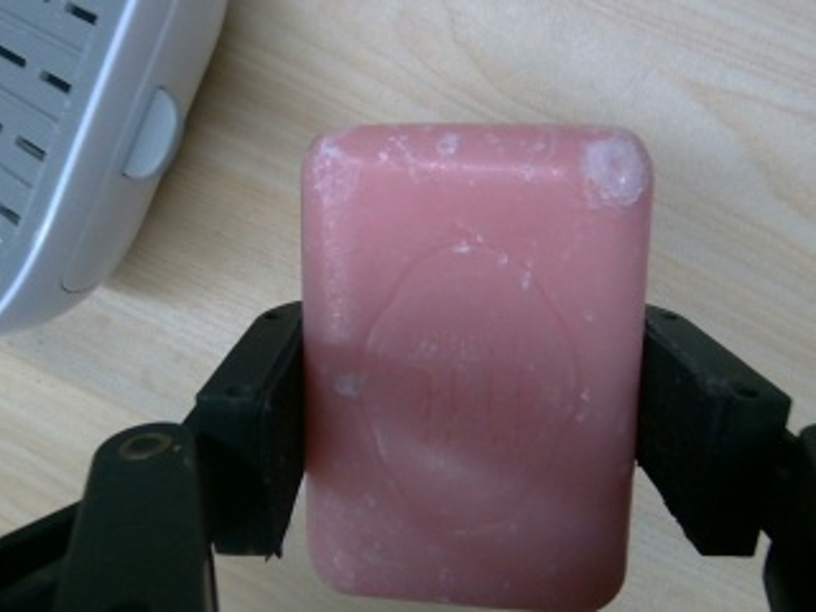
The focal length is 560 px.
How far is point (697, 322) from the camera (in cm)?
14.9
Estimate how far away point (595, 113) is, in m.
0.146
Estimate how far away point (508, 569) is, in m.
0.084
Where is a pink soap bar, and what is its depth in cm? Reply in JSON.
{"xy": [473, 355], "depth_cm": 7.9}
